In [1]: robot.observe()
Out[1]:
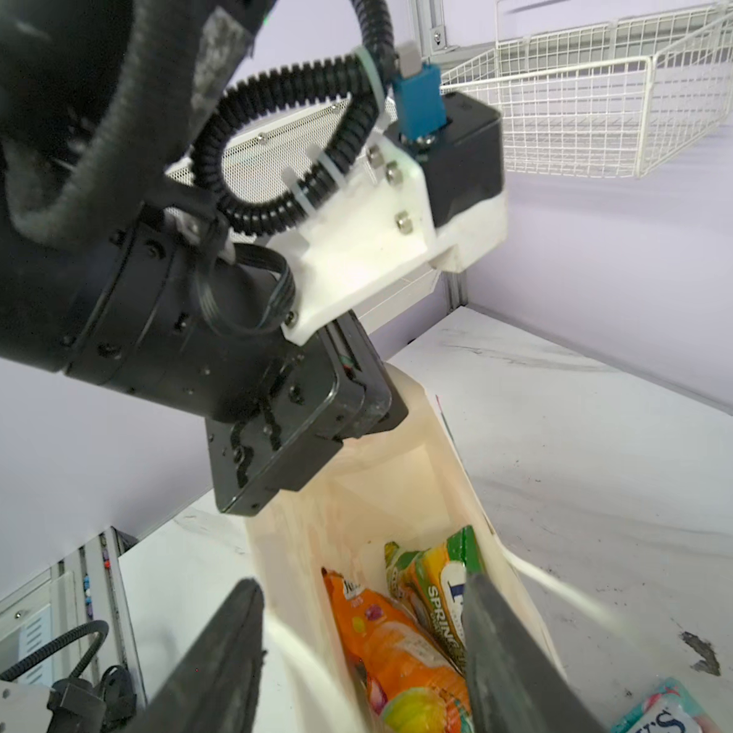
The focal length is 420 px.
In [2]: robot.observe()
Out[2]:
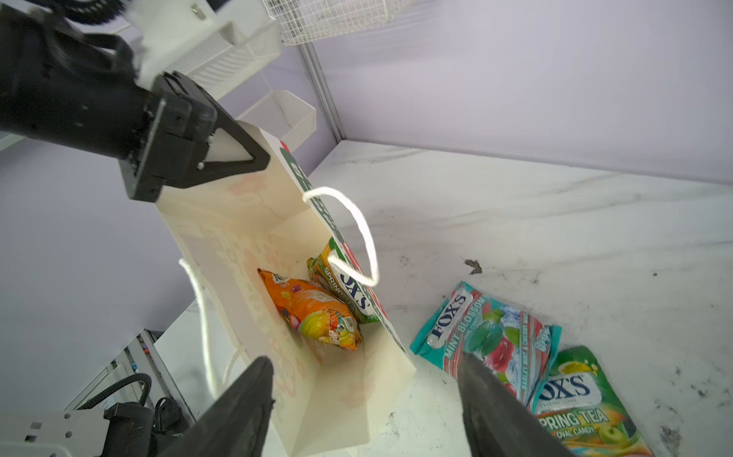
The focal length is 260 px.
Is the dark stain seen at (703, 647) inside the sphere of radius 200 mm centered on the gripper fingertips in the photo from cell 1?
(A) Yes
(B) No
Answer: B
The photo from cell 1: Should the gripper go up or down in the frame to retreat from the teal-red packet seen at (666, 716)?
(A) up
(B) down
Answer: A
